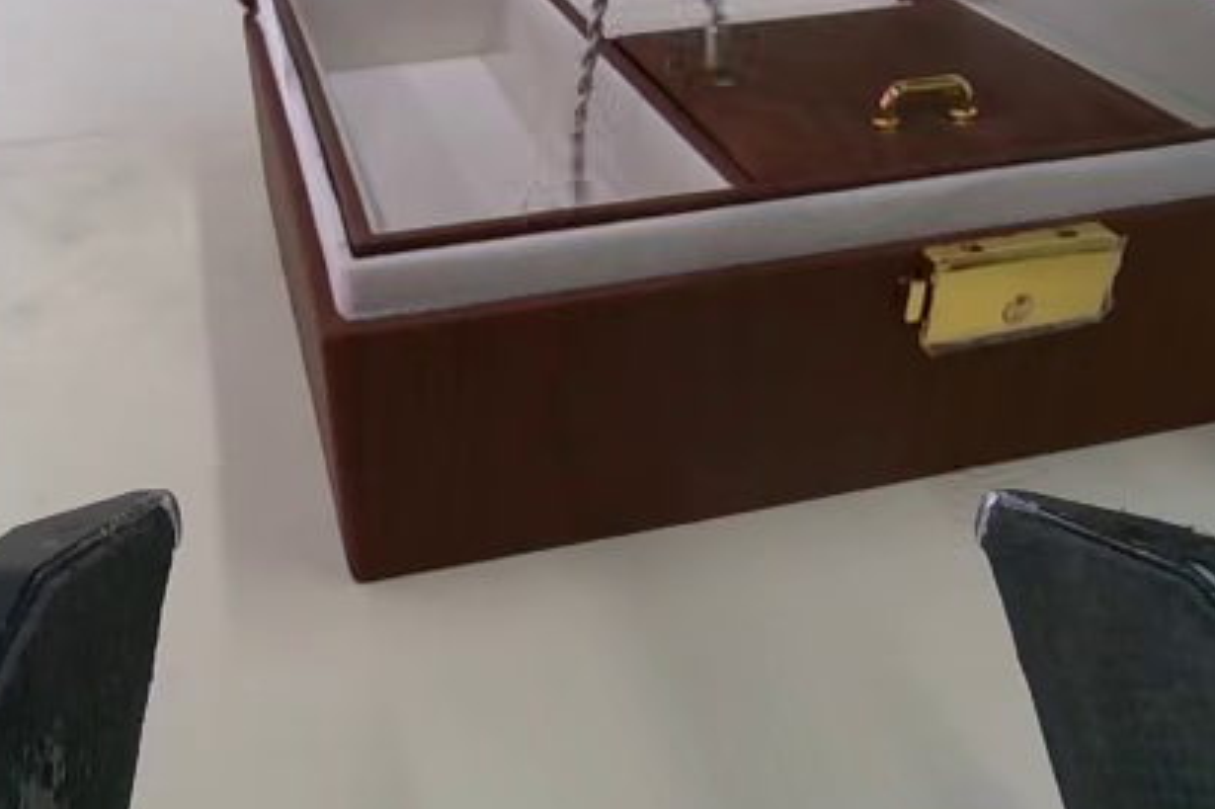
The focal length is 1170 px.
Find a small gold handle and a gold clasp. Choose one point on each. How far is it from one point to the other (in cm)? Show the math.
Small gold handle: at (964, 108), depth ≈ 20.7 cm
Gold clasp: at (1035, 283), depth ≈ 18.9 cm
Offset in the image plane ≈ 3.4 cm
Depth offset = 20.7 - 18.9 = 1.8 cm
Total distance = √(offset in the image plane² + depth offset²) = √(3.4² + 1.8²) = 3.8 cm
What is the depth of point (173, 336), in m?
0.270
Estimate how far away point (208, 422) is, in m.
0.241
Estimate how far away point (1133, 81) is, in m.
0.294
